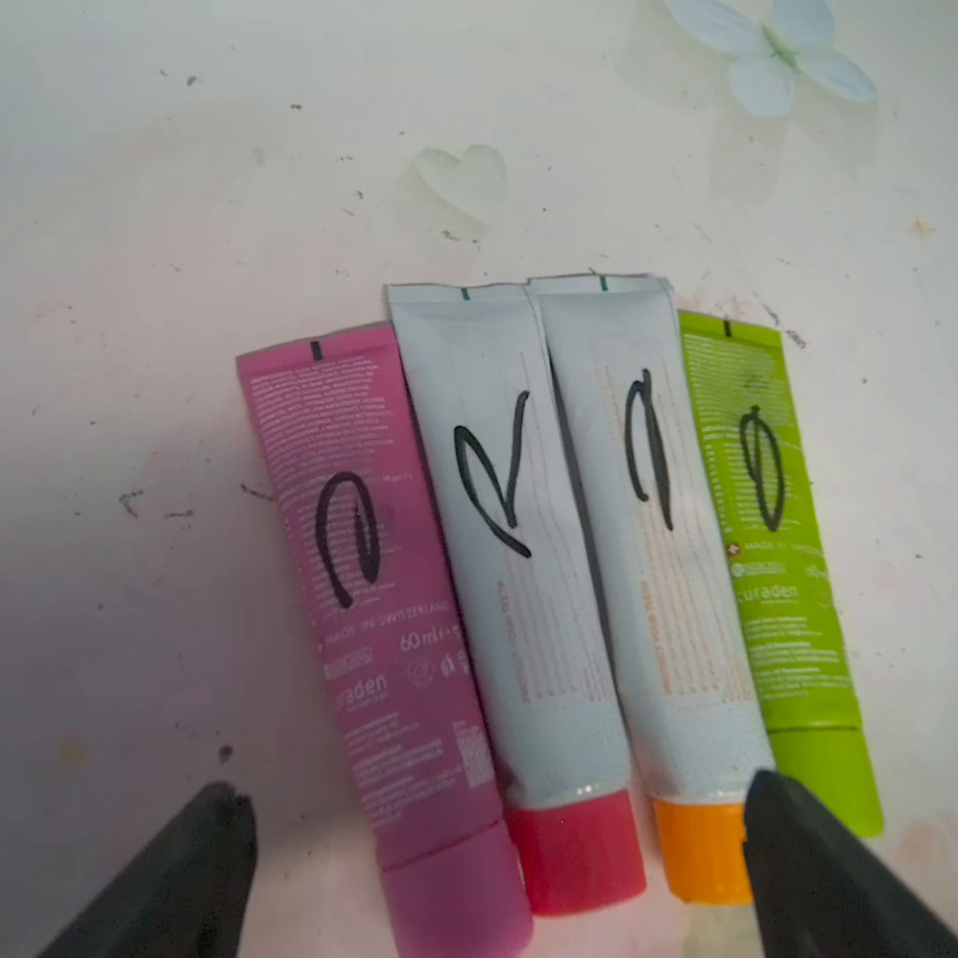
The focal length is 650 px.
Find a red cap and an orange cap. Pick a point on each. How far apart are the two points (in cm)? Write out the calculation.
Red cap: pixel (578, 855), depth ≈ 13.7 cm
Orange cap: pixel (705, 853), depth ≈ 14.5 cm
Difference across the image ≈ 3.0 cm
Depth difference = 14.5 − 13.7 = 0.8 cm
Distance = √(difference across the image² + depth difference²) = √(3.0² + 0.8²) = 3.1 cm
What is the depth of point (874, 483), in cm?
22.9
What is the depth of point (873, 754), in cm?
19.2
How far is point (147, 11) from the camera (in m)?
0.23
